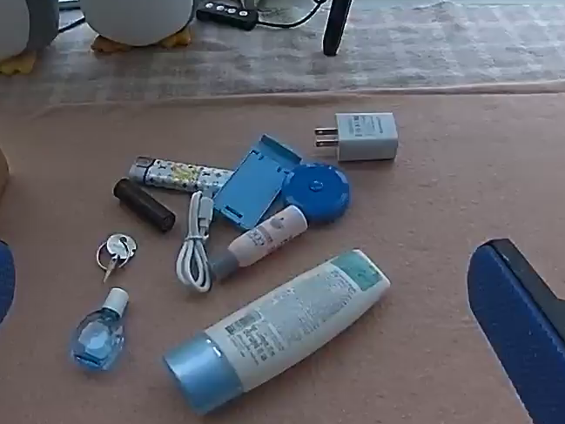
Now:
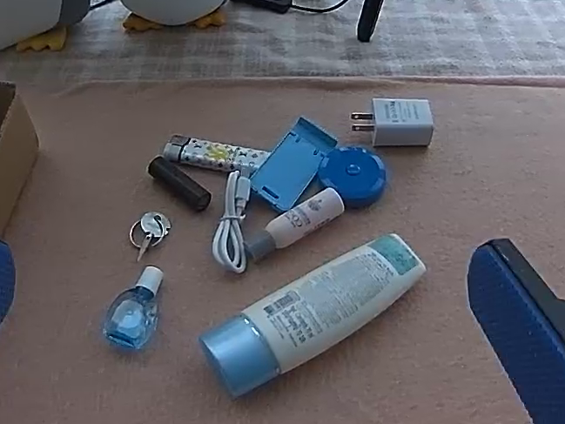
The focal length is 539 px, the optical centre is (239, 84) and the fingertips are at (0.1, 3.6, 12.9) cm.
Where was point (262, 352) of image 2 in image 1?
[224, 370]
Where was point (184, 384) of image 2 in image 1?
[150, 402]
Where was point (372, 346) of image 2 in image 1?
[336, 362]
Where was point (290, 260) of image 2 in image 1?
[254, 278]
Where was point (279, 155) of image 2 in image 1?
[242, 174]
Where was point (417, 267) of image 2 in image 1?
[381, 282]
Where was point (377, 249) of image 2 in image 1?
[339, 266]
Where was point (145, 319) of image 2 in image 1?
[111, 340]
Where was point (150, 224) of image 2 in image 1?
[116, 245]
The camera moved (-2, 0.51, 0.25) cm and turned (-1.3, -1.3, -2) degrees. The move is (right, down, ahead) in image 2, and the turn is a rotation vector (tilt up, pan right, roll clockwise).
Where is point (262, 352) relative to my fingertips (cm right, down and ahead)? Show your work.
Match in image 1: (224, 370)
Lens distortion: too large to triangulate
Depth: about 26.5 cm
Right of the camera: about 1.2 cm
Down from the camera: about 14.4 cm
From the fingertips = (right, down, depth) - fingertips = (1.2, 14.4, 26.5) - (0.1, 3.6, 12.9) = (1.1, 10.8, 13.6) cm
Would closing now pinch that exact spot? no
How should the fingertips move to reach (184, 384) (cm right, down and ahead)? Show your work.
Match in image 1: (150, 402)
Lens distortion: too large to triangulate
Depth: about 27.8 cm
Right of the camera: about -3.2 cm
Down from the camera: about 17.5 cm
From the fingertips = (right, down, depth) - fingertips = (-3.2, 17.5, 27.8) - (0.1, 3.6, 12.9) = (-3.3, 13.9, 14.9) cm
Would closing now pinch that exact spot? no
